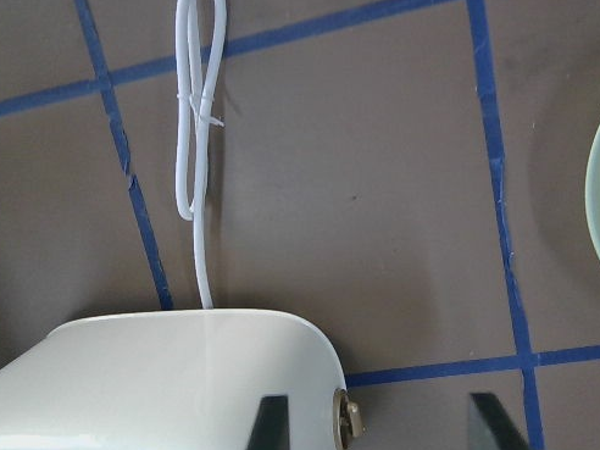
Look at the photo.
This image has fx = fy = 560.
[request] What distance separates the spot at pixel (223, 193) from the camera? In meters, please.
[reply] 0.388
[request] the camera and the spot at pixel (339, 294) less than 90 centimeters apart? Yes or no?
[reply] yes
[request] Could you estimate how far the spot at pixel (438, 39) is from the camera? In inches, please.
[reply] 12.9
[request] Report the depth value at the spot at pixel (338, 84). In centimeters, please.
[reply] 35.0
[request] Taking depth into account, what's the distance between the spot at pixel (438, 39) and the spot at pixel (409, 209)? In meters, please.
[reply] 0.106
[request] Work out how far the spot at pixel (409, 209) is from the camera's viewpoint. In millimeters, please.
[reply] 360
